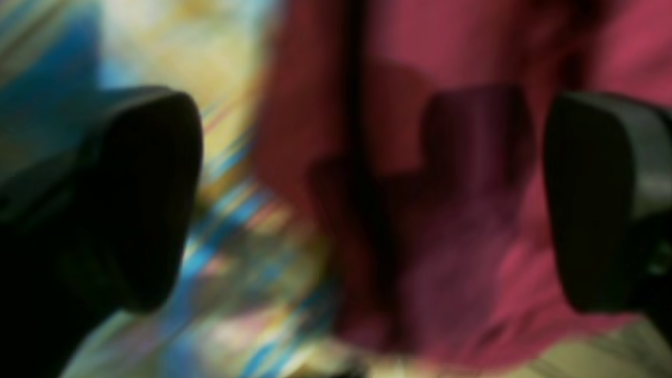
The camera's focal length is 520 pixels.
> What depth does the camera see point x=33, y=141 at (inches)? Format: JSON
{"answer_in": 4.9}
> Estimate how far from the lens point x=343, y=18 is. Answer in inches. Format: JSON
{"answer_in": 5.0}
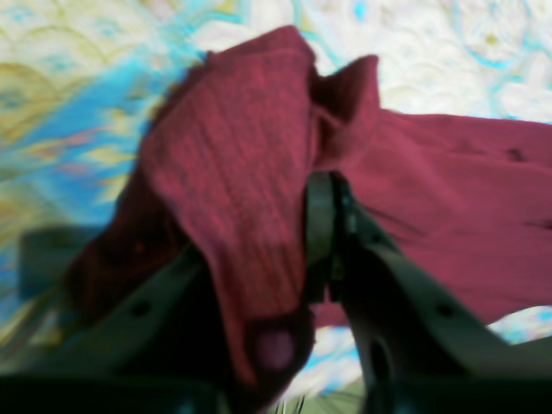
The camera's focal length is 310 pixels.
> What depth does the camera see point x=546, y=137 at (inches)? Format: JSON
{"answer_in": 9.2}
> Estimate how far from the lens point x=407, y=221 is. Answer in inches. Format: JSON
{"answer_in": 8.0}
